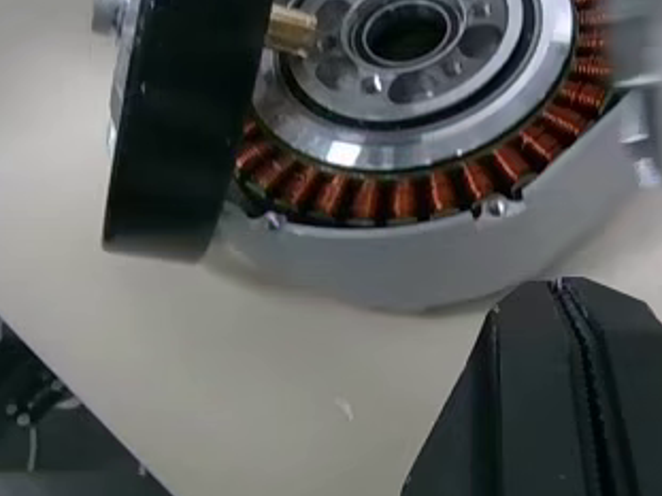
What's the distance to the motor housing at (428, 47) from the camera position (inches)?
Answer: Looks like 5.8 in.
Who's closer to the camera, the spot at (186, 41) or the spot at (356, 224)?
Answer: The spot at (186, 41) sits closer.
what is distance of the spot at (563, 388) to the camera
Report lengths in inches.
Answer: Approximately 2.7 in.
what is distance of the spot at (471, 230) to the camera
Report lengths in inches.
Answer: I'd estimate 4.9 in.
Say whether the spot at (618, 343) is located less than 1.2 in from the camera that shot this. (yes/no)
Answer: No
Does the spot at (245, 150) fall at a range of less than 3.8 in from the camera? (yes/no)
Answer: No
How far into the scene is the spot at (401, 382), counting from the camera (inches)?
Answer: It's 5.3 in away.
